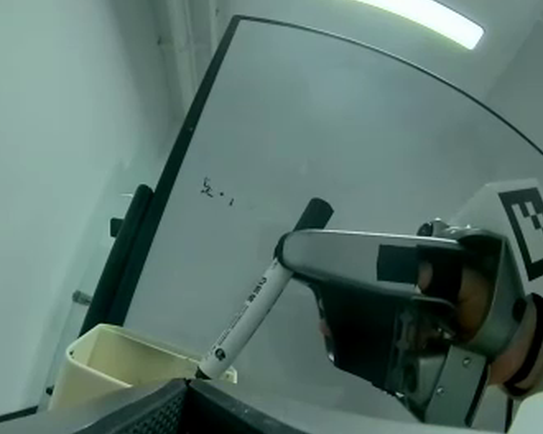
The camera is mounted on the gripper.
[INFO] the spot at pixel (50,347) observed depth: 114.7 cm
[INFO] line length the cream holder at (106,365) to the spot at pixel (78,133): 173.5 cm
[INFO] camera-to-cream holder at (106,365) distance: 14.3 cm
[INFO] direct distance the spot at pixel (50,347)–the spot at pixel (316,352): 200.5 cm
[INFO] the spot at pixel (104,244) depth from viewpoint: 173.4 cm
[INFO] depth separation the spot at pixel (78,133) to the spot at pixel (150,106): 94.8 cm
